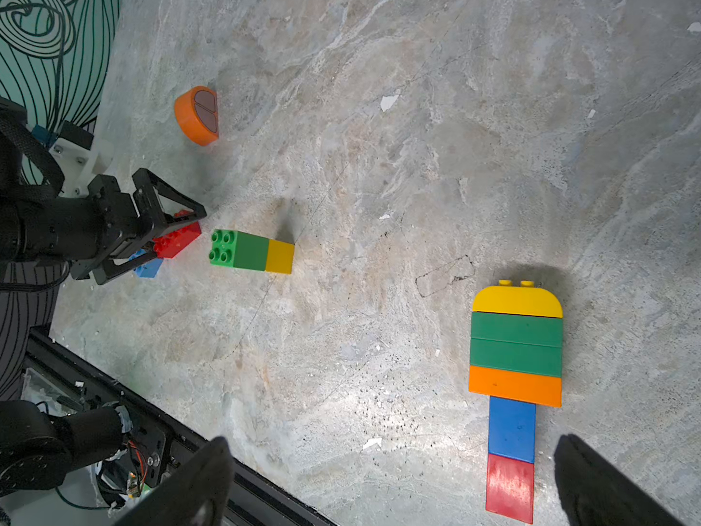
In the pointing direction, the distance still to close between the jaws and the blue brick near (512, 415) is 4 inches.
The sideways correction needed to align the end effector with the blue brick near (512, 415) is 4 inches to the right.
